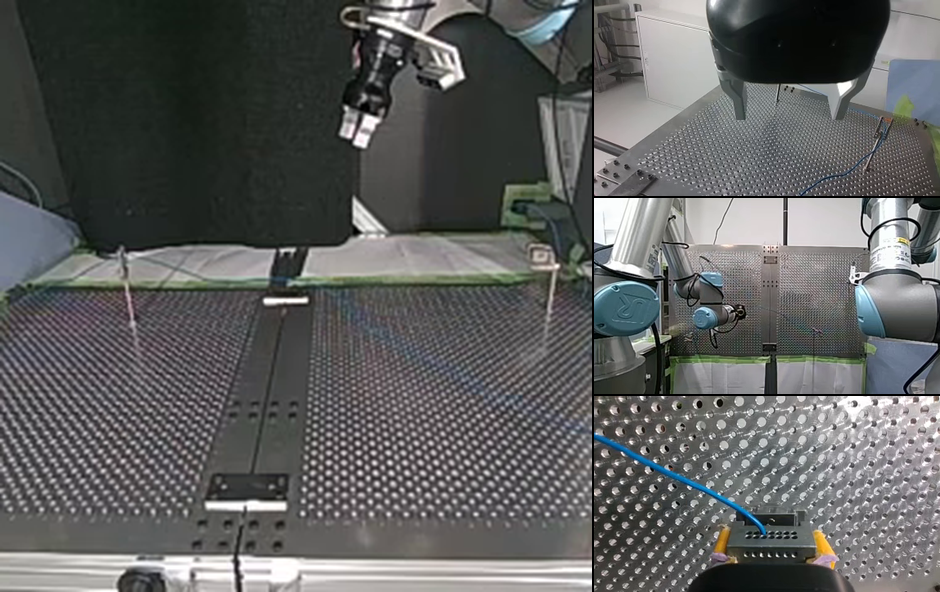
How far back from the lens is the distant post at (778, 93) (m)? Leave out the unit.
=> 0.94
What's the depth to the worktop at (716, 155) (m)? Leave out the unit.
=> 0.66
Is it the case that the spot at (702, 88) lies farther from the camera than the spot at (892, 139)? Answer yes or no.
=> Yes.
